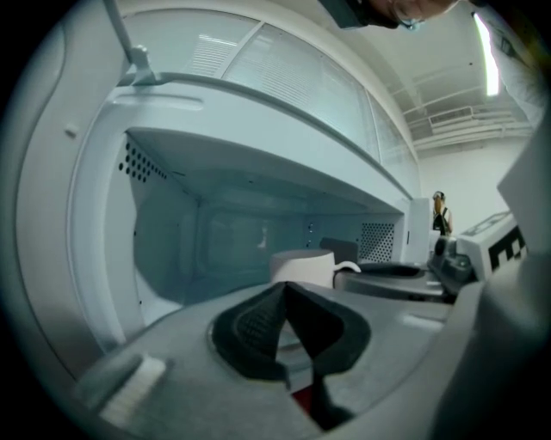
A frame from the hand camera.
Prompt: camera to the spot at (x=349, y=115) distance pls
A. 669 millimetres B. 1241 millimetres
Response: A

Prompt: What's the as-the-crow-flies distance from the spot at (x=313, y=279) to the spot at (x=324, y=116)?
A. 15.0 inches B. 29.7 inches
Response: B

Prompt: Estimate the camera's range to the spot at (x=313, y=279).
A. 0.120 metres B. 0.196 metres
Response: A

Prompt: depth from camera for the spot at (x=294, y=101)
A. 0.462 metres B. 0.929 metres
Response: A

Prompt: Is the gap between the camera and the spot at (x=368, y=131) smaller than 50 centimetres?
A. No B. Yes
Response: A

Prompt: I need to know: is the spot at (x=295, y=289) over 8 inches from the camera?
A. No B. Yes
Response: A

